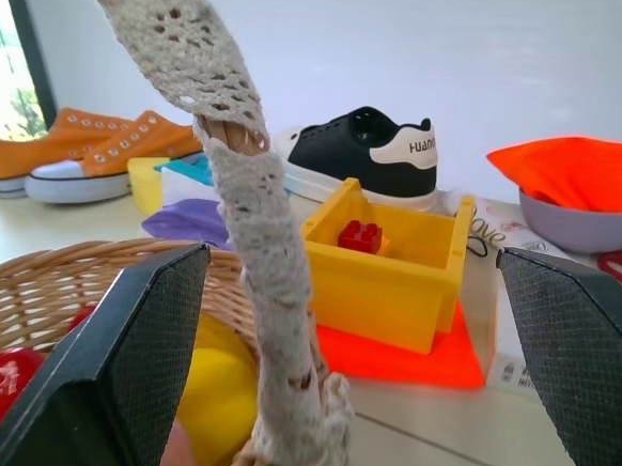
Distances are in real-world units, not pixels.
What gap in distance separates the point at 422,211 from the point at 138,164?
354mm

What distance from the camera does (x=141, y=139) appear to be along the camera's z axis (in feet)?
1.879

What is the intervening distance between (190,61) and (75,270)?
19.0 centimetres

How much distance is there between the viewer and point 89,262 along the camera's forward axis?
239mm

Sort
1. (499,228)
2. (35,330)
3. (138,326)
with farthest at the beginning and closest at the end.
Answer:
(499,228) > (35,330) > (138,326)

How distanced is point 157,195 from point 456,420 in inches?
15.73

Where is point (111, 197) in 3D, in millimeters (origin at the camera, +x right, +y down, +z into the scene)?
(-260, -47, 547)

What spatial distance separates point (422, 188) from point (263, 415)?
0.380 m

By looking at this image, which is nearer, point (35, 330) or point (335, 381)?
point (335, 381)

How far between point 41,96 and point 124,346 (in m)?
1.206

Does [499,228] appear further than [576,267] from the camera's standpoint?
Yes

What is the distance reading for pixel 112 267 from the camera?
0.244 m

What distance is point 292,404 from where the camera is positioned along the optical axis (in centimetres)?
11.4

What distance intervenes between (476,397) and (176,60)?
26.3 cm

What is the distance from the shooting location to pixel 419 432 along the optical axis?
0.244m

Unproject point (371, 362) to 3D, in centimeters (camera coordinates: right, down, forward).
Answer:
(4.2, 9.0, 28.8)

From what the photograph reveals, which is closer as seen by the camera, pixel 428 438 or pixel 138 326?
pixel 138 326

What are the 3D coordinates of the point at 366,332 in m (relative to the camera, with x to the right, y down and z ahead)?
(0.040, 0.072, 0.303)

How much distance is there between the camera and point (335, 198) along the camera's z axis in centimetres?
39.8

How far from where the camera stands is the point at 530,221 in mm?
423

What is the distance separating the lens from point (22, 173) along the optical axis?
542 millimetres

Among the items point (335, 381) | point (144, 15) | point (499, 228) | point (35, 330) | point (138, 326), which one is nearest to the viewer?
point (138, 326)

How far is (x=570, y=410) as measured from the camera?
7.2 cm
